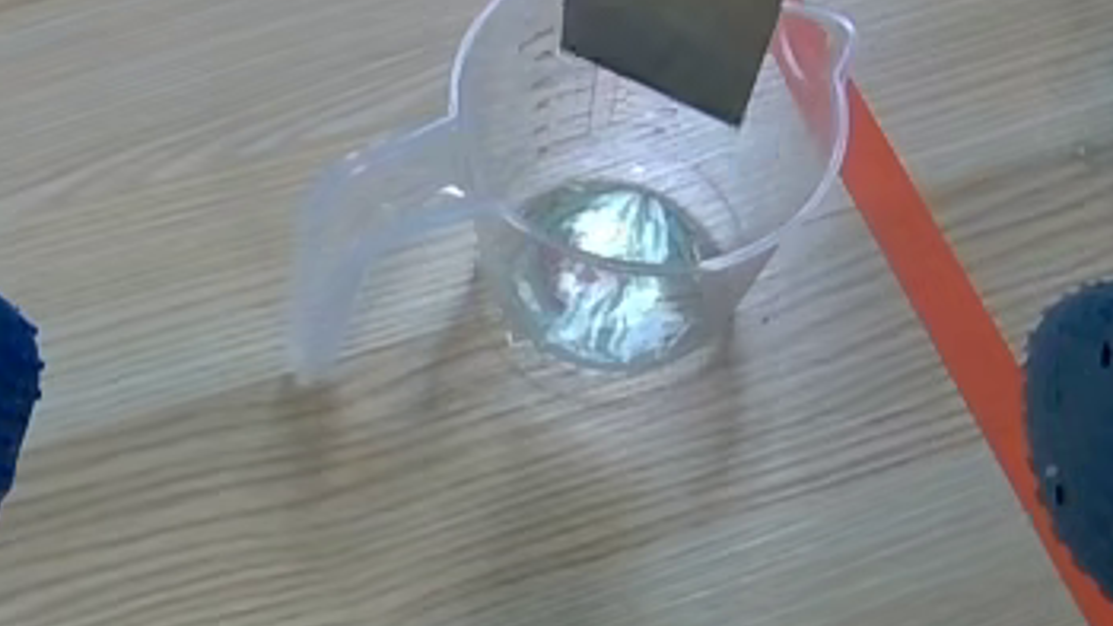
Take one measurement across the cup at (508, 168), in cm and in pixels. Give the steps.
Physical size ≈ 12.1 cm
Endpoints: (323, 174), (841, 159)
Apparent size = √((841 − 323)² + (174 − 159)²) = 518 px
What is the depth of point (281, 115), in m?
0.402
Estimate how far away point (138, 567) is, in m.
0.335
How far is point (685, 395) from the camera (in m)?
0.353
